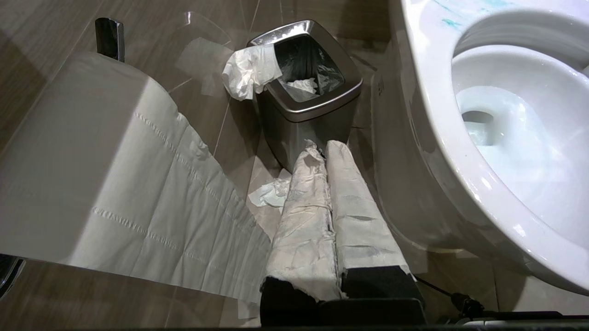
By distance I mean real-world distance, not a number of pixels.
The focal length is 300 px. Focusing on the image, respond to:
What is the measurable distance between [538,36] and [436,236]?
403mm

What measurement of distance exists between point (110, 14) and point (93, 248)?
8.05 inches

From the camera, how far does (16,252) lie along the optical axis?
0.389 ft

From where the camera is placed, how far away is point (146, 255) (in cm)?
17.2

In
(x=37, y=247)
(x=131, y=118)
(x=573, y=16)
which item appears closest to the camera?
(x=37, y=247)

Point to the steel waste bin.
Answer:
[306, 87]

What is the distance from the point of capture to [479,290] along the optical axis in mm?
654

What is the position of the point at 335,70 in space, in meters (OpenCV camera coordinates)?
(0.080, -0.195, 0.596)

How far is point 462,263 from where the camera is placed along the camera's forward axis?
680mm

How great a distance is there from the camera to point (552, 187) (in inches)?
18.69

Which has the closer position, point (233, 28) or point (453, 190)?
point (453, 190)

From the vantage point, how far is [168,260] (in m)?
0.197

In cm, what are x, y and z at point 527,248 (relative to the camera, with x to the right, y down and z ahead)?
(23.4, 8.1, 30.0)

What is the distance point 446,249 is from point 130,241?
27.57 inches

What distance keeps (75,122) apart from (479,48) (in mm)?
587

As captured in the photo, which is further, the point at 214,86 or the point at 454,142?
the point at 214,86

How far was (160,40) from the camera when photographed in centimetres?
31.7

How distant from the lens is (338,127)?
2.078 ft
